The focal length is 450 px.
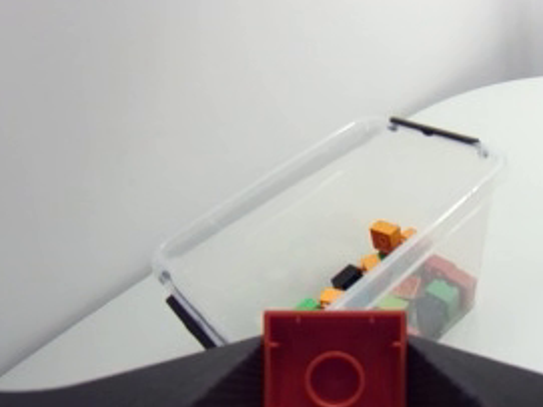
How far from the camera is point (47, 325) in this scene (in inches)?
24.48

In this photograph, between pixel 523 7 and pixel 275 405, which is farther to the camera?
pixel 523 7

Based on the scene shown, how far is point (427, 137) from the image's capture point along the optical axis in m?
0.419

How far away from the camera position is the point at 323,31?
70.5cm

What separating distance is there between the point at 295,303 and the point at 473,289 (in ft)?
0.634

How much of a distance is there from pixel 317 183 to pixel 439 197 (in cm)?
12.7

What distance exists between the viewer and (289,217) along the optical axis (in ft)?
1.508

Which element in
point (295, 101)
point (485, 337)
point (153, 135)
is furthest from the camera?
point (295, 101)

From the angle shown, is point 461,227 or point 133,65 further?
point 133,65

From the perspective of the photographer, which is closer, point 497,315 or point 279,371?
point 279,371

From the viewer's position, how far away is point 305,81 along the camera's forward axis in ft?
2.367

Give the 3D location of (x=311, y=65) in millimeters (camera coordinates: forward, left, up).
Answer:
(715, -61, 226)

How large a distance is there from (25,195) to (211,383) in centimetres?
58.5

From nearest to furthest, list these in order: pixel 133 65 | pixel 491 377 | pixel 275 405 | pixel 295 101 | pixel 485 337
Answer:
pixel 491 377 → pixel 275 405 → pixel 485 337 → pixel 133 65 → pixel 295 101

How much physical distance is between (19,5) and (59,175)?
0.765ft

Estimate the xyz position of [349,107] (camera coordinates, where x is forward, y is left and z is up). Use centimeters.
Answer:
(78.6, -13.6, 17.2)

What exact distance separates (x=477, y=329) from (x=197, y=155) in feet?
1.491

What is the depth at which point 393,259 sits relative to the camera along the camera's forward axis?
0.295 metres

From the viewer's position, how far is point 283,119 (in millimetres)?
726

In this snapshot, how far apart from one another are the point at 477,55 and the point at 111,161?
0.807 metres

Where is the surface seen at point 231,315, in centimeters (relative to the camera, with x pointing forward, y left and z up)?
(44.4, 4.2, -11.1)

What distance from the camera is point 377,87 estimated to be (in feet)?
2.638

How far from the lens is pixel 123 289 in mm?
674
